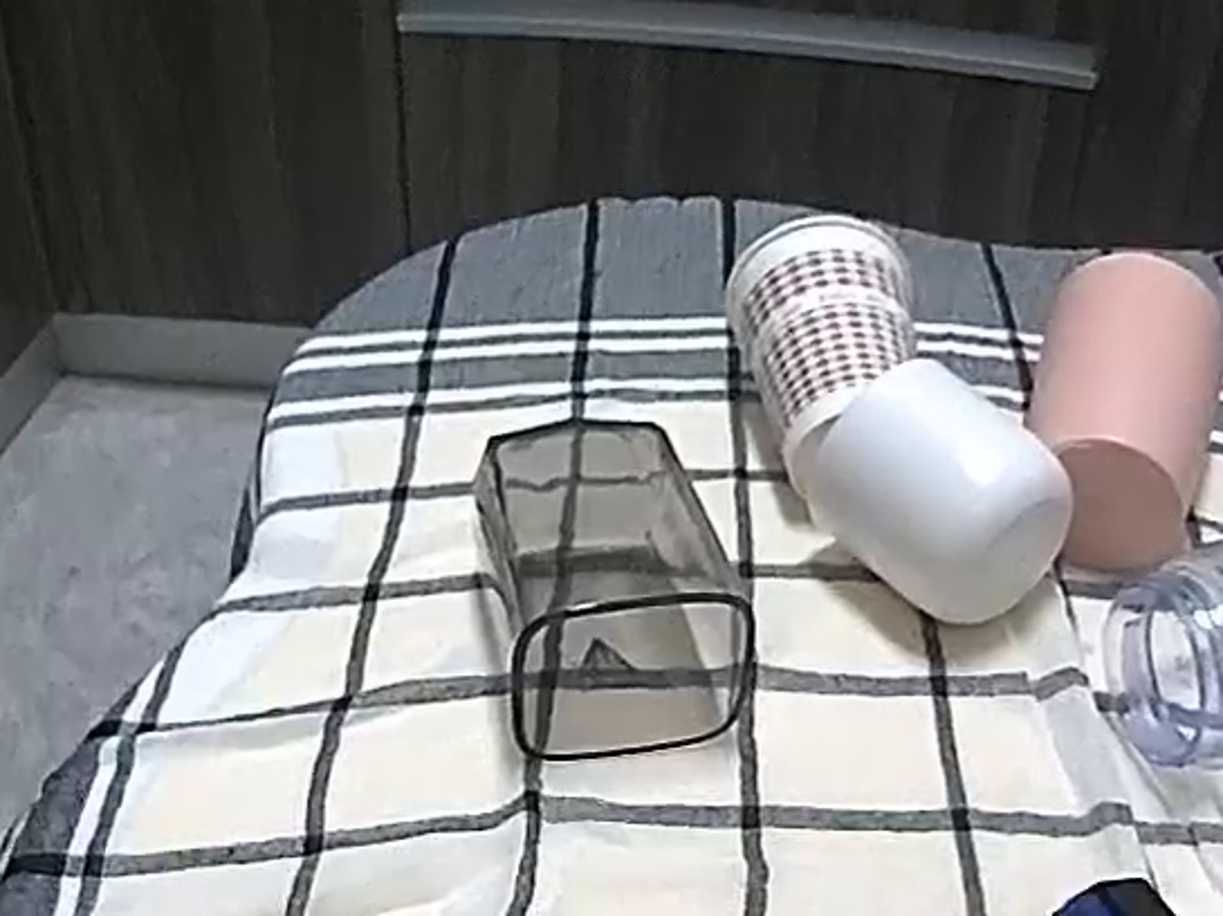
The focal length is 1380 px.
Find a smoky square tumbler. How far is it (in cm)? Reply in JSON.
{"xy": [613, 589], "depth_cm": 36.9}
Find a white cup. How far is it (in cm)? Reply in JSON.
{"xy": [939, 495], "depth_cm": 40.6}
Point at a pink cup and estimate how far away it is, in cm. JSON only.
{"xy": [1118, 405], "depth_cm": 42.2}
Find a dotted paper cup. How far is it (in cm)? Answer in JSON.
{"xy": [815, 319], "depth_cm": 47.0}
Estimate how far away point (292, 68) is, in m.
1.186
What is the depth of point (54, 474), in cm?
133.7
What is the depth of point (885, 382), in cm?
42.5
